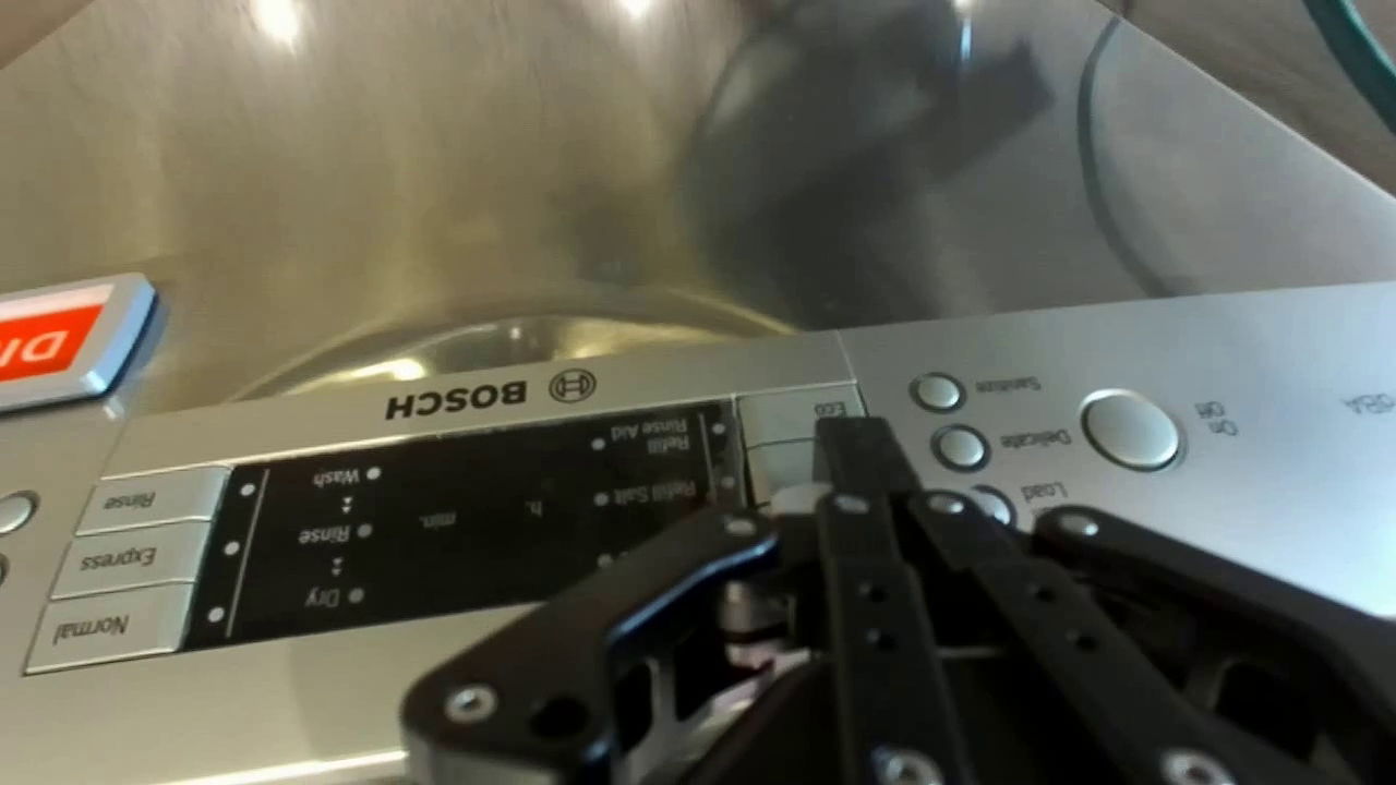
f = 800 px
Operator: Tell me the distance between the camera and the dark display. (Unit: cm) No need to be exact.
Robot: 18
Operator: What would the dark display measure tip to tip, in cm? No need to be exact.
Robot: 12
